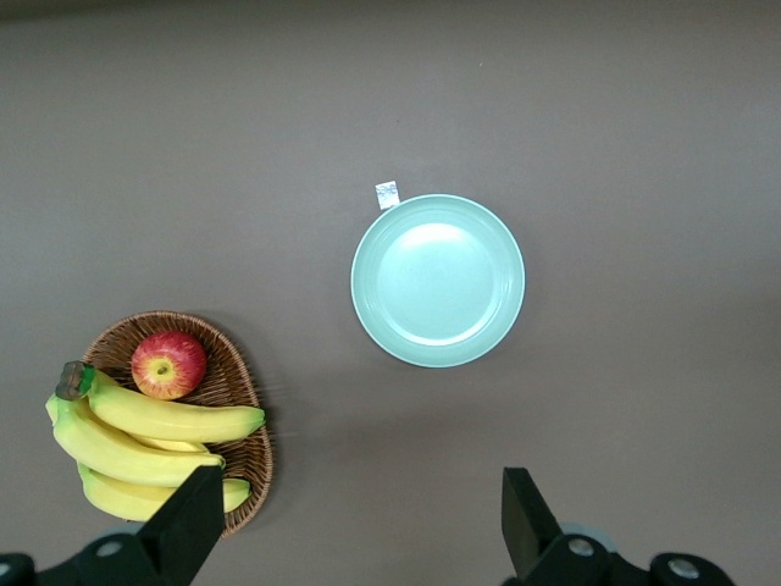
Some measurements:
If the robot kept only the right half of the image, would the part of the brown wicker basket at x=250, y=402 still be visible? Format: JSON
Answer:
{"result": "no"}
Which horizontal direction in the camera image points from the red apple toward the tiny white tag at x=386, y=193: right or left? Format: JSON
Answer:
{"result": "right"}
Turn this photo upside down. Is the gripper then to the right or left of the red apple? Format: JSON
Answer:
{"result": "left"}
